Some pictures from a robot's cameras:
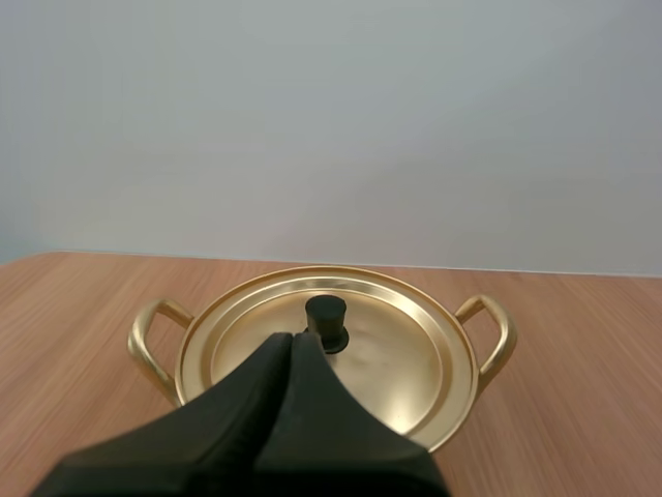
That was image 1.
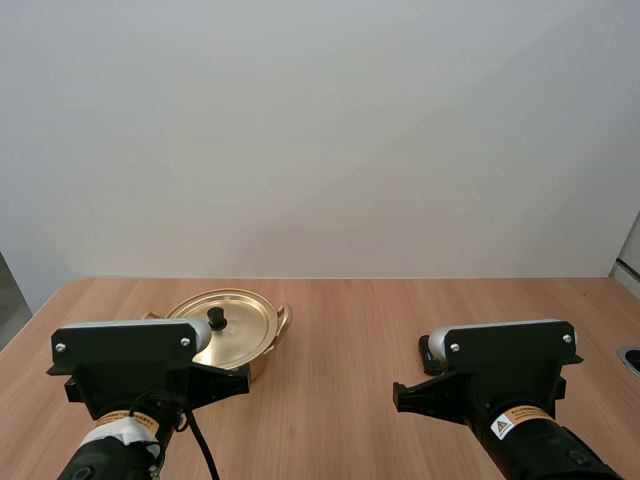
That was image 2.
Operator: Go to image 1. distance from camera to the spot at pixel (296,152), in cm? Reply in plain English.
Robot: The spot at pixel (296,152) sits about 38.8 centimeters away.
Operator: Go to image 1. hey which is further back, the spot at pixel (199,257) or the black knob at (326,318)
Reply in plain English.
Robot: I'd go with the spot at pixel (199,257).
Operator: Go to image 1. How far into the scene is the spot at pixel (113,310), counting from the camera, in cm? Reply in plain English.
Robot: Maybe 36.1 centimeters.
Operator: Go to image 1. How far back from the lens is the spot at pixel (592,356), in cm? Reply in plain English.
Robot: About 32.9 centimeters from the camera.
